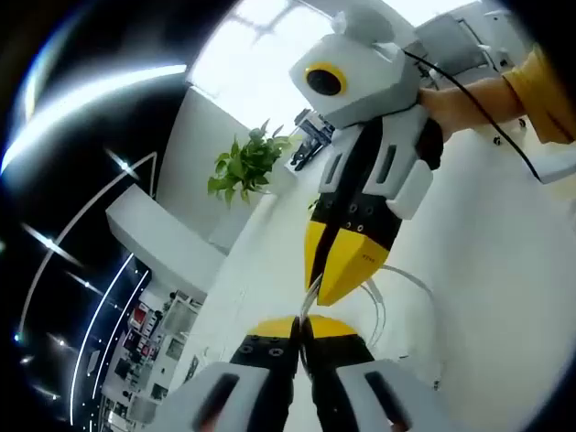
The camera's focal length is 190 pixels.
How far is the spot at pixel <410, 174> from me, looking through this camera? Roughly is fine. From the look of it, the spot at pixel <410, 174> is 8 cm from the camera.
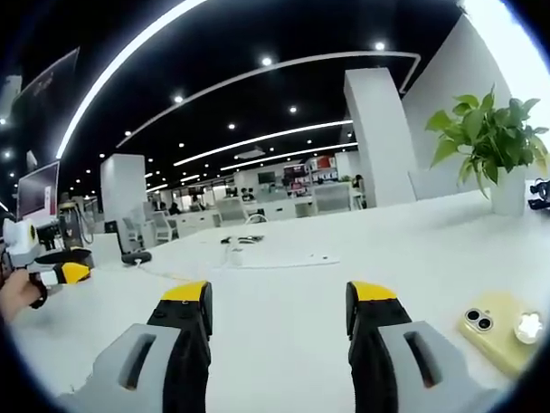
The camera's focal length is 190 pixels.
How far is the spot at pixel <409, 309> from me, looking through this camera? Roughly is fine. From the look of it, the spot at pixel <409, 309> is 15 cm from the camera.
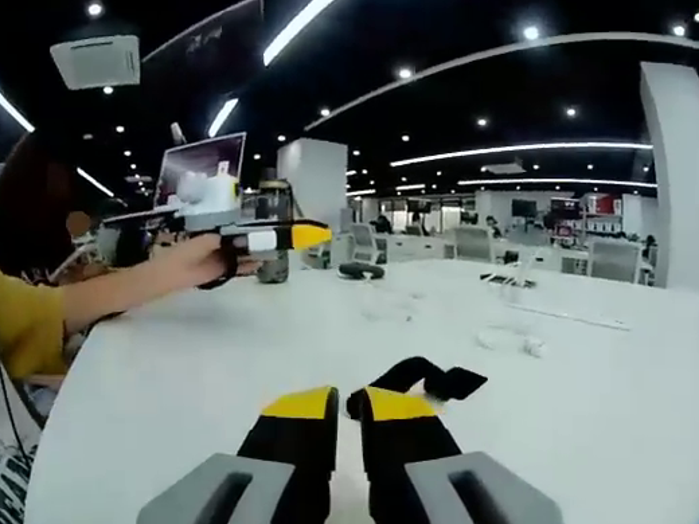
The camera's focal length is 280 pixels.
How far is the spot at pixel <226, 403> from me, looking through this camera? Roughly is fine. From the look of it, the spot at pixel <226, 403> is 16 cm from the camera.
